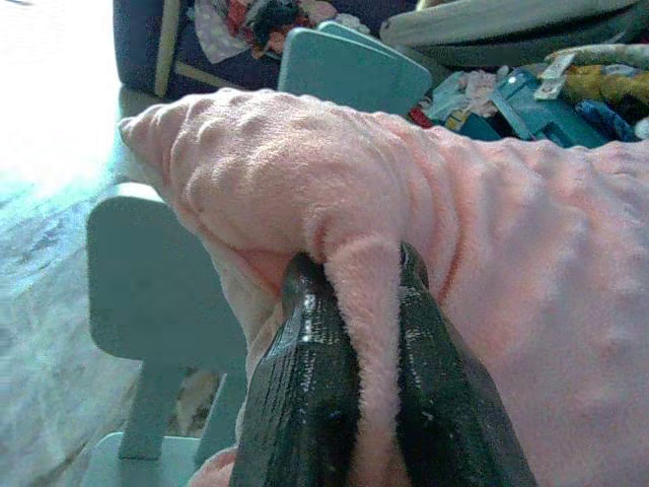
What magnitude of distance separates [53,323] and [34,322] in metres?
0.031

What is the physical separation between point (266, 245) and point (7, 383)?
2.858 ft

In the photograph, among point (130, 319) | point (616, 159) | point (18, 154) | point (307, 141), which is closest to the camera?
point (307, 141)

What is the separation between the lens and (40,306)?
83.4 centimetres

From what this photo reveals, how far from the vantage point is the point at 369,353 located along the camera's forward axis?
0.062 m

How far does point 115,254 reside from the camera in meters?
0.330

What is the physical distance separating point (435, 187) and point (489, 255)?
2.7 centimetres

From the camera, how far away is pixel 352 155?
0.089 m

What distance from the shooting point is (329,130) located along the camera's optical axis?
0.101 m

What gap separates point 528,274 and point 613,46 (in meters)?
1.019

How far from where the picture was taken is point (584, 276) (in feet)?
0.383

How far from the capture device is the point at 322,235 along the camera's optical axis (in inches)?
3.12

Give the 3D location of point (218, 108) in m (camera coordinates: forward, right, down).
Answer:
(0.130, -0.035, -0.043)

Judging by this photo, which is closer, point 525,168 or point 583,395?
point 583,395

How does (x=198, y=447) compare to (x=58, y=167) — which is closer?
(x=198, y=447)

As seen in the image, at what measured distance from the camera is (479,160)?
148mm

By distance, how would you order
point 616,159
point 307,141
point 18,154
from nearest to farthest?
point 307,141 < point 616,159 < point 18,154

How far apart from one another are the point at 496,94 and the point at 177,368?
95.1 cm

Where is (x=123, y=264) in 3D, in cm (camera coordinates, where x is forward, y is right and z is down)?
(33.5, -16.8, 1.6)

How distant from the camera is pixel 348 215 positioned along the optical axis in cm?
7.7

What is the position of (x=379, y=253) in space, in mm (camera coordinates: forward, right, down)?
(72, 9, 2)

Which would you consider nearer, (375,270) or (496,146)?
(375,270)

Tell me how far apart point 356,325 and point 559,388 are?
0.206 feet
